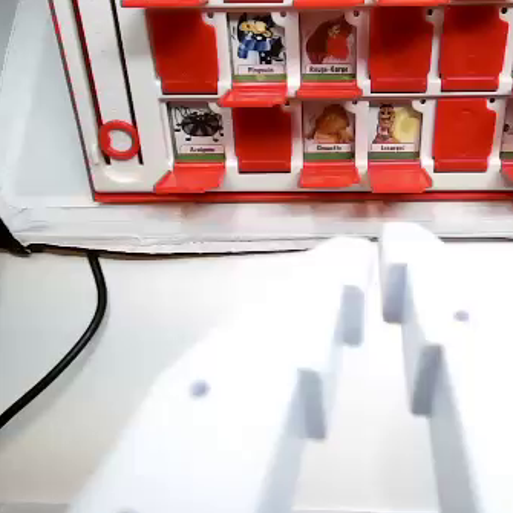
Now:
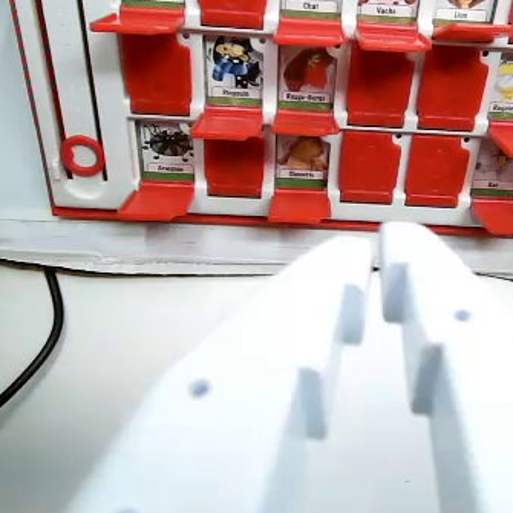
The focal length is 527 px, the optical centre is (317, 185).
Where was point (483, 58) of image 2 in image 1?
[502, 16]
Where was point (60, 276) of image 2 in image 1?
[102, 259]
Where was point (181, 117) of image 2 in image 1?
[209, 95]
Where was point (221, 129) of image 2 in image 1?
[247, 101]
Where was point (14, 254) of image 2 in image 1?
[58, 240]
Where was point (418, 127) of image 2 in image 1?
[442, 90]
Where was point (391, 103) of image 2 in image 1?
[412, 68]
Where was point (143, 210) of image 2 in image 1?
[177, 190]
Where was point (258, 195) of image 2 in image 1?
[287, 169]
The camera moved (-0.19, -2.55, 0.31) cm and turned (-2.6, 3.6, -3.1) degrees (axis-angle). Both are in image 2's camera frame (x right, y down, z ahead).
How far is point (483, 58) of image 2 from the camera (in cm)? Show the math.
Same point in image 1: (502, 16)
Lens distortion: small
Without the rotation = (502, 16) rotated by (2.6, -3.6, 3.1) degrees = (477, 2)
Parallax in y = 2 - 58 = -56 px
Pixels from centre = 2 - 185 = -183 px
Depth = (focal length * move down - pixels from centre * move ahead) / parallax = (527 * (-2.55) - (-183) * 0.31) / (-56) = (-1343.85 - (-56.73)) / (-56) = -1287.12 / (-56) = 23.0 cm
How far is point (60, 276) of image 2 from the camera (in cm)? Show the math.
Same point in image 1: (102, 259)
Lens distortion: small
Without the rotation = (102, 259) rotated by (2.6, -3.6, 3.1) degrees = (60, 224)
Parallax in y = 224 - 276 = -52 px
Pixels from centre = 224 - 185 = 39 px
Depth = (focal length * move down - pixels from centre * move ahead) / parallax = (527 * (-2.55) - 39 * 0.31) / (-52) = (-1343.85 - 12.09) / (-52) = -1355.94 / (-52) = 26.1 cm
